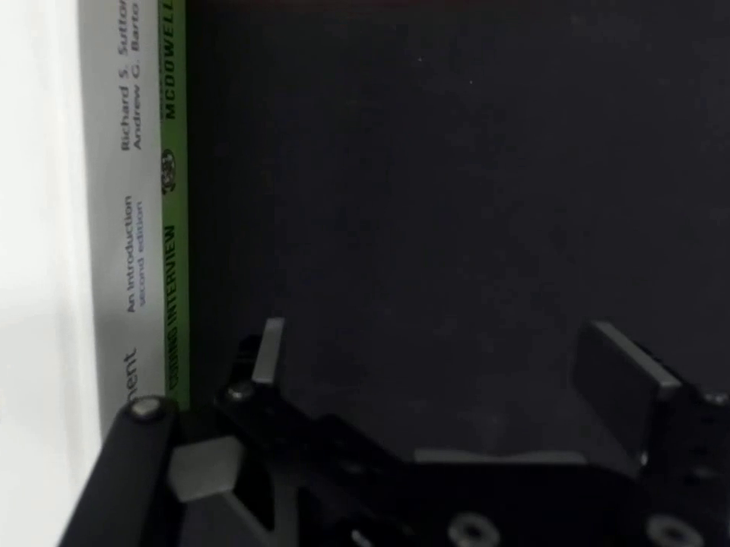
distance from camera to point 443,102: 191 mm.
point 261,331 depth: 223 mm.
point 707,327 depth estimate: 210 mm.
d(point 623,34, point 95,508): 201 mm.
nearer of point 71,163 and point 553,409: Point 71,163.
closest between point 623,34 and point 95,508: Point 95,508.
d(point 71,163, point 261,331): 115 mm.
